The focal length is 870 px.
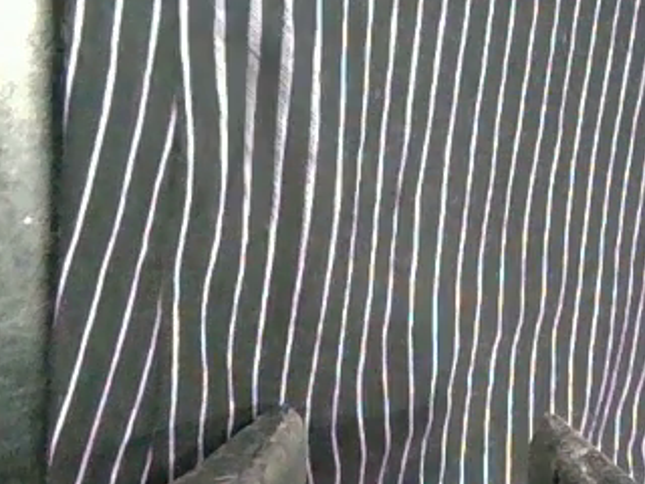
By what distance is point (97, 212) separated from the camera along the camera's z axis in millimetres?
131

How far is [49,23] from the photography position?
12.5 centimetres

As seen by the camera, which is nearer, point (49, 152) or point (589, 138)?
point (49, 152)

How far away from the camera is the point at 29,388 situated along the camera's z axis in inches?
5.14

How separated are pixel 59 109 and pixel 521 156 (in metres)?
0.082

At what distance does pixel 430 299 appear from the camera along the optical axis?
0.525 feet

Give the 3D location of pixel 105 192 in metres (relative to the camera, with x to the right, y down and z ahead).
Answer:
(-0.031, -0.007, 0.131)

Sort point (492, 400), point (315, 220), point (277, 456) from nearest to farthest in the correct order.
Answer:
1. point (277, 456)
2. point (315, 220)
3. point (492, 400)

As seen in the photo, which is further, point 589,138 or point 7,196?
point 589,138

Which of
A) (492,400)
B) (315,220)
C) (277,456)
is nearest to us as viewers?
(277,456)

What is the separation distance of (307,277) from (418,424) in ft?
0.127

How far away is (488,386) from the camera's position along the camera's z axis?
170mm

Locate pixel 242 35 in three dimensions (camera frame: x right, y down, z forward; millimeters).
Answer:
(-11, -31, 137)

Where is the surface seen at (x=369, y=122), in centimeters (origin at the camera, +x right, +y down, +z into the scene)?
(0.8, -2.0, 14.8)

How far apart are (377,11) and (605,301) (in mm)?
79

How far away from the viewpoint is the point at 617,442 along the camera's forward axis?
190 millimetres

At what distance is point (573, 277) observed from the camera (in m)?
0.175

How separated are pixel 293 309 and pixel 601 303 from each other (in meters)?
0.072

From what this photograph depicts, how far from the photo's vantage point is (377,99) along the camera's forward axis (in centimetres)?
14.9

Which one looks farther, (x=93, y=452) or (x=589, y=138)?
(x=589, y=138)

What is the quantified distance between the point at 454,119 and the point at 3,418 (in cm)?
8.8

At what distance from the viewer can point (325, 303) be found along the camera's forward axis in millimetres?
150
